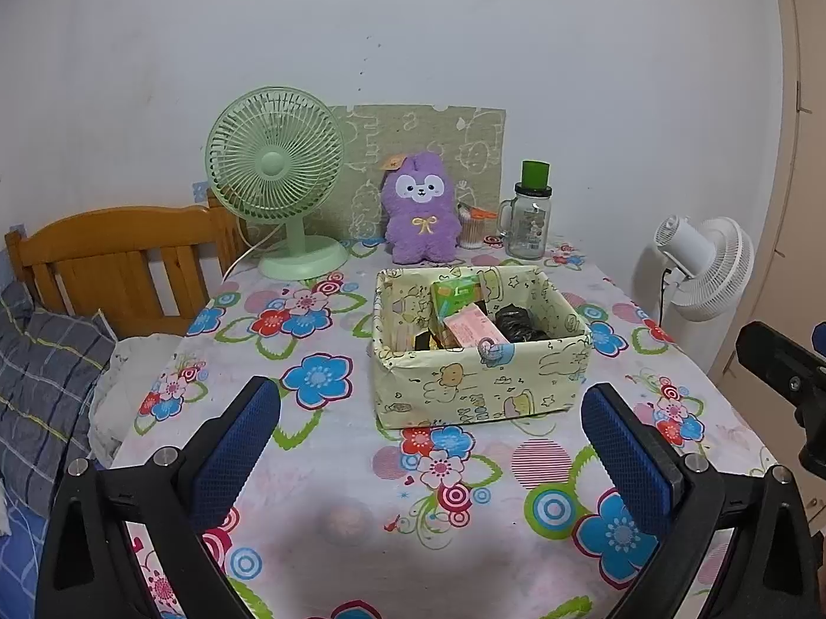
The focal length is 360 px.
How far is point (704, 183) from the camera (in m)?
0.828
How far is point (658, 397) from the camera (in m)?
0.349
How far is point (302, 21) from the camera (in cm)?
55.8
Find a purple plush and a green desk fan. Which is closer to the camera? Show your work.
Purple plush: at (423, 227), depth ≈ 64.6 cm
Green desk fan: at (276, 144), depth ≈ 46.4 cm
Depths: 46.4 < 64.6
Closer to the camera: green desk fan
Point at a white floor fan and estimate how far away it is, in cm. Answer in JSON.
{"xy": [712, 256], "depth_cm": 69.5}
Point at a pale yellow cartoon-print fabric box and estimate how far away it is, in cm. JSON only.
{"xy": [453, 386], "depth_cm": 29.5}
